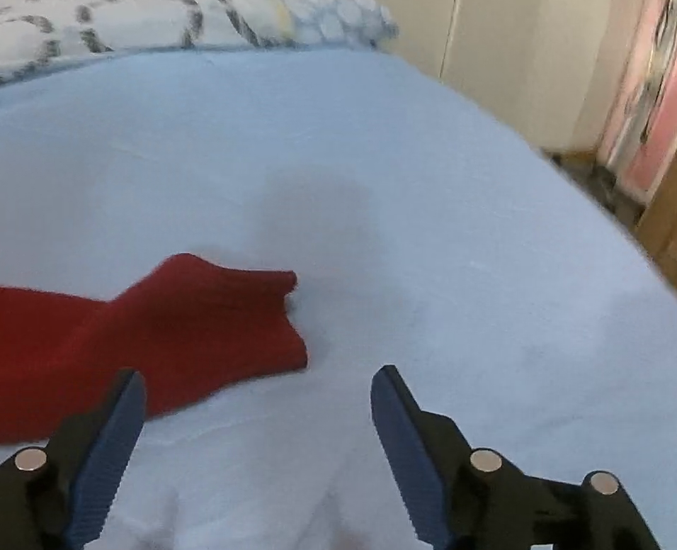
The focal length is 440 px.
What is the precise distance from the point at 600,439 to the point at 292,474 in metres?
0.187

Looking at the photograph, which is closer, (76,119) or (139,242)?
(139,242)

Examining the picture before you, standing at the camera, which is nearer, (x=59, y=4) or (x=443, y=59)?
(x=59, y=4)

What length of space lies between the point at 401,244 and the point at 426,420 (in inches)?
9.18

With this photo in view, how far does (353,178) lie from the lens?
36.8 cm

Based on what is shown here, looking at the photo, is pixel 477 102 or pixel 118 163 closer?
pixel 118 163

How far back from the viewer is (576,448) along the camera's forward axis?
0.705 ft

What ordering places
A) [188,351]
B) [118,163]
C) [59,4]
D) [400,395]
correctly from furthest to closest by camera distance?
[59,4]
[118,163]
[188,351]
[400,395]

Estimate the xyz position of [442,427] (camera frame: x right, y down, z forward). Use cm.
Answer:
(2.3, 3.2, 8.8)

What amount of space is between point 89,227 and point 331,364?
0.654 ft

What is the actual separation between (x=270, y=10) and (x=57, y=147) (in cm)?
38.2

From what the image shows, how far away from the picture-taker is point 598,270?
13.14 inches

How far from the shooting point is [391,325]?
10.30 inches

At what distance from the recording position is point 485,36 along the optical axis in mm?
1108

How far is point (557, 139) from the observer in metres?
1.599

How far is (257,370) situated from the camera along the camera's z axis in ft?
0.729

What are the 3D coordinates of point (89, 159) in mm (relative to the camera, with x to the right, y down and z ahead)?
(-220, -105, 337)

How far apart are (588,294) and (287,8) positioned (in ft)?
1.835

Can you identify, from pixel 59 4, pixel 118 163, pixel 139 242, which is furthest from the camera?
pixel 59 4

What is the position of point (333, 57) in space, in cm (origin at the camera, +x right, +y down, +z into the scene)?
(0.4, -32.6, 60.2)

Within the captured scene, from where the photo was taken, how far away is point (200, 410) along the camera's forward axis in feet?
0.661

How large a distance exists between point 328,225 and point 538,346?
0.171m

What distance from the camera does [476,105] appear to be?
1.763 ft
